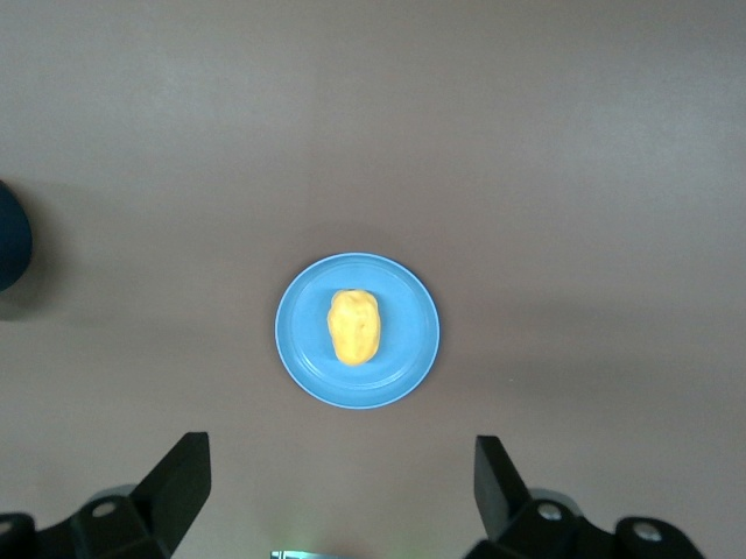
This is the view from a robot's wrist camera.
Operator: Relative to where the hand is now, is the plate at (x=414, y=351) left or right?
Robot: It's right for the plate at (x=414, y=351).
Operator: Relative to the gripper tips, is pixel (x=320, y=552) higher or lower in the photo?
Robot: Pixel (x=320, y=552) is lower in the photo.
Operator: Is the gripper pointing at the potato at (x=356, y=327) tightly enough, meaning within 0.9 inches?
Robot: No
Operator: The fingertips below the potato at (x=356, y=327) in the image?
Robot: Yes.
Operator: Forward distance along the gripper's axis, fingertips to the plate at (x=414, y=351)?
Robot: Around 39.7 centimetres forward.
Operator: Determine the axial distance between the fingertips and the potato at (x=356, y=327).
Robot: 34.8 centimetres along the approach axis.
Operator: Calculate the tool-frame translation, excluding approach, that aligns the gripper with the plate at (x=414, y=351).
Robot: The alignment correction needed for the plate at (x=414, y=351) in the gripper frame is 6.3 centimetres right and 7.5 centimetres down.
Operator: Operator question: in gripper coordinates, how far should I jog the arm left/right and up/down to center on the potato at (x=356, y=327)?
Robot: The gripper should go 0.8 centimetres left and 3.3 centimetres down.
